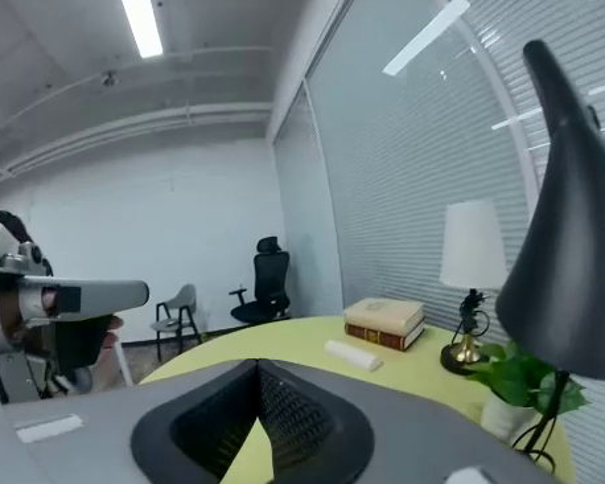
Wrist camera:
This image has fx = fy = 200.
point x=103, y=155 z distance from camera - 183 centimeters
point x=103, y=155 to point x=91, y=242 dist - 128 centimeters
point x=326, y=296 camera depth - 165 centimeters
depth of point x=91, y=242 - 173 centimeters
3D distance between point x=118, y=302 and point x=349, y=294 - 135 centimeters
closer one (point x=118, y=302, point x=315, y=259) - point x=118, y=302
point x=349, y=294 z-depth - 134 centimeters
